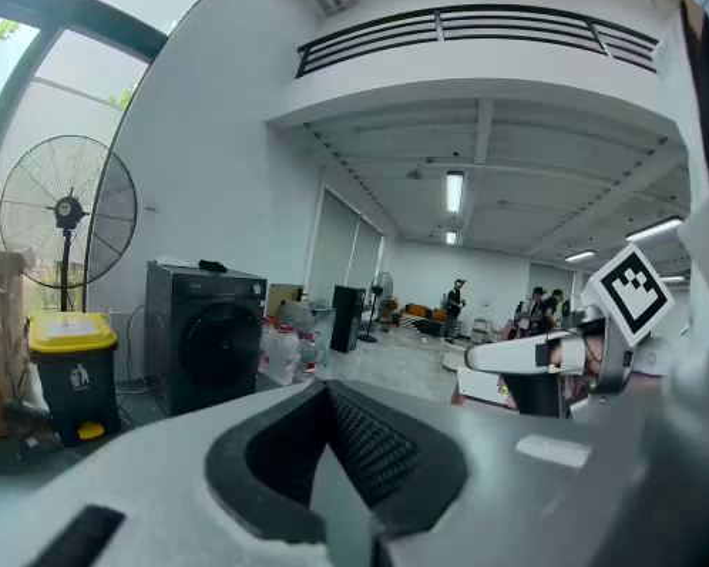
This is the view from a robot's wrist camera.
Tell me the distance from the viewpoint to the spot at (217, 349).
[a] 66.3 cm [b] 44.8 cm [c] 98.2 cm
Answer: c
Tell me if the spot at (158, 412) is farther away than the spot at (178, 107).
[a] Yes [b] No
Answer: b
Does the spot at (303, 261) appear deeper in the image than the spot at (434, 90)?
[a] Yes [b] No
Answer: a
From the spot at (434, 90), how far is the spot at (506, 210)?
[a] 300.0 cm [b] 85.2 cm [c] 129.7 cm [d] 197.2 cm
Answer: a
